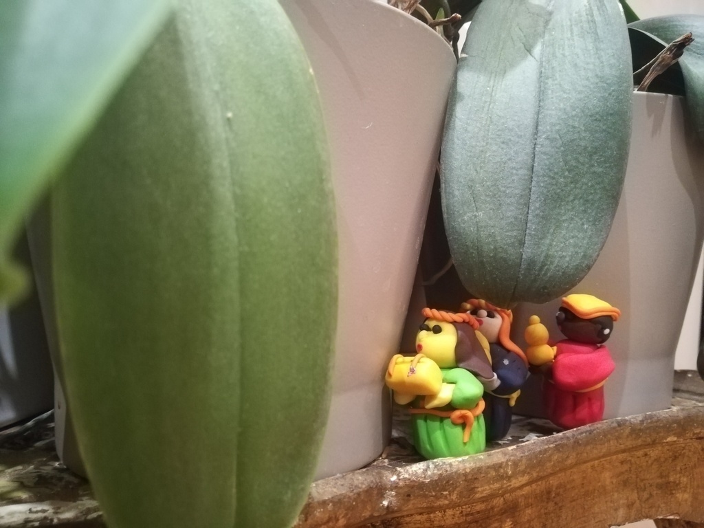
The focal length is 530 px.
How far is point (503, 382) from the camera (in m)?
0.17
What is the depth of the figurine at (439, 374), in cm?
16.8
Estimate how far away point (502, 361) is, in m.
0.17
